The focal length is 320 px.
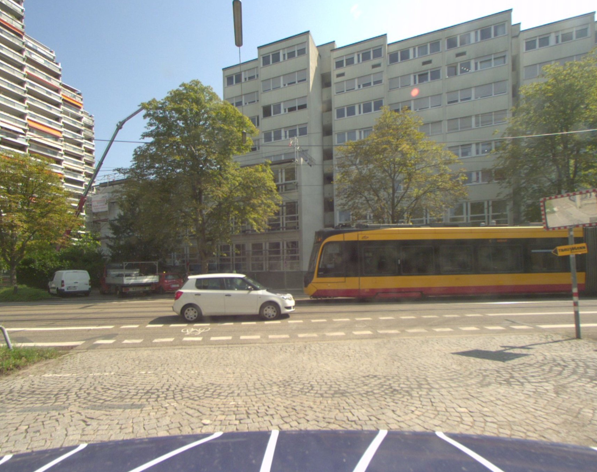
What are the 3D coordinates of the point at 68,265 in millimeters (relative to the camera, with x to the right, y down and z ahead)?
(-19035, 2431, 24868)

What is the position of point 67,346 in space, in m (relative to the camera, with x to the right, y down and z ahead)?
(-5.81, 2.76, 7.34)

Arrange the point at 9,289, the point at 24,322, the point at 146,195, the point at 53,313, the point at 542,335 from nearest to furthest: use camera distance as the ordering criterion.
the point at 542,335 → the point at 24,322 → the point at 53,313 → the point at 146,195 → the point at 9,289

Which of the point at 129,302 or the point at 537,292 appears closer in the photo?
the point at 537,292

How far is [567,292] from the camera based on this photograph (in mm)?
15189

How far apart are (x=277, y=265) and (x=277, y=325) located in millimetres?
20900

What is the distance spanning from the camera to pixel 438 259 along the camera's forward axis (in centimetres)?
1695

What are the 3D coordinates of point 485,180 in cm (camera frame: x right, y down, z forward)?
(1804, -521, 3340)

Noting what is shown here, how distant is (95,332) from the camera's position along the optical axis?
8702mm

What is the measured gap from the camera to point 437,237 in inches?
577

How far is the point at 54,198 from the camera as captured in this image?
2292 centimetres

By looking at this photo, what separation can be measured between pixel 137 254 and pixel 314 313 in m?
18.4

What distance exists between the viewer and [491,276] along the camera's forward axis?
14.8 m

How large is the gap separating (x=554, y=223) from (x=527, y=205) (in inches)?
1023

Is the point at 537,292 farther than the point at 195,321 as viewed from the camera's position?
Yes

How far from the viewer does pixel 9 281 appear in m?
20.3

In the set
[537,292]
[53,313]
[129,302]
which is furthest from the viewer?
[129,302]

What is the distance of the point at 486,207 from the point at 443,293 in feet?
74.7

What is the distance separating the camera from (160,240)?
76.6 ft

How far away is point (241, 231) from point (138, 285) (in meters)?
9.96

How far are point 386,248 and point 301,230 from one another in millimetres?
15888

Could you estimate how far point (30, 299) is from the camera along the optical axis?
17559 millimetres

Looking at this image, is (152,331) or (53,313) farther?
(53,313)
